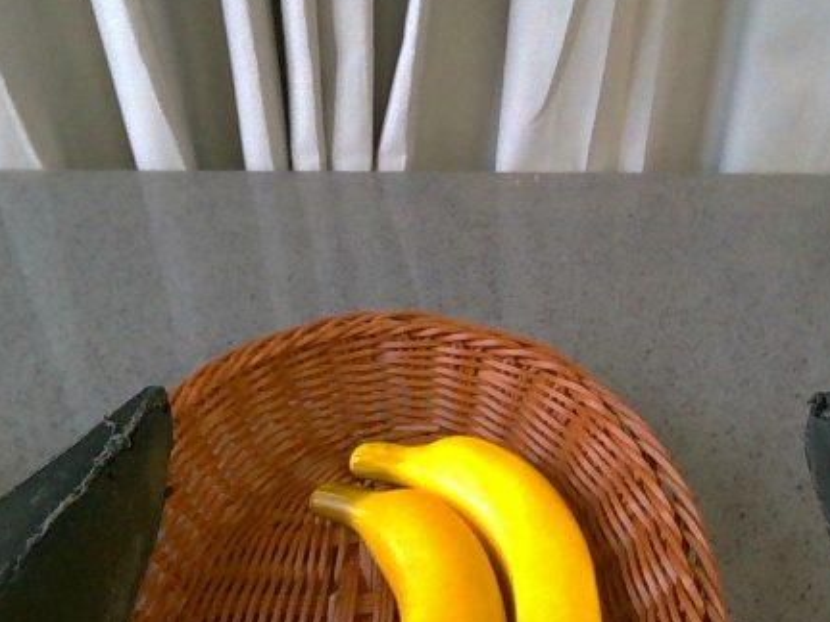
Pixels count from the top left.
Prompt: how much distance between gripper fingers and the wicker basket located at x=262, y=596
Use metres.
Response: 0.256 m, roughly.

Prompt: Which side of the fingers is the banana located at x=429, y=553 on, and how far over (metres)?
Response: For the banana located at x=429, y=553: 0.007 m left.

Prompt: Teleop check — nudging the hand 0.047 m forward, would it still be short of the banana located at x=429, y=553? Return a boolean.
Response: true

